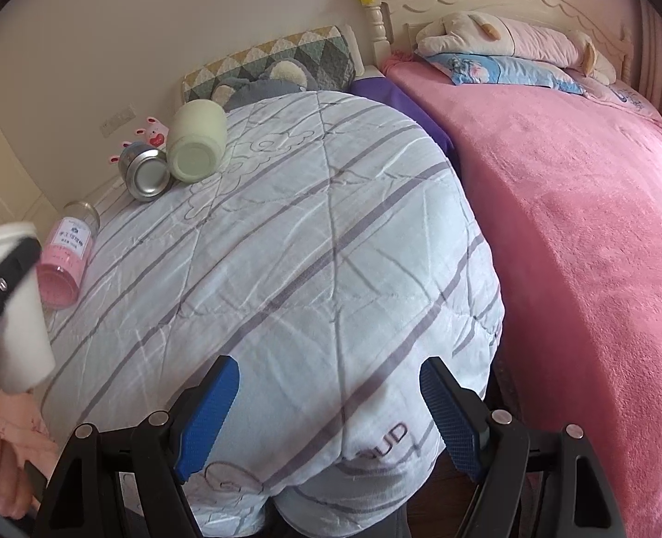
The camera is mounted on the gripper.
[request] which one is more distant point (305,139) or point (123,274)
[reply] It's point (305,139).
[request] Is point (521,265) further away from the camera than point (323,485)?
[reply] Yes.
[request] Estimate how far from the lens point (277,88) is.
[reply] Point (277,88) sits about 0.798 m away.
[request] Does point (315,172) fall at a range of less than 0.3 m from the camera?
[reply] Yes.
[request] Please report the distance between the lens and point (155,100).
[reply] Roughly 1.010 m.
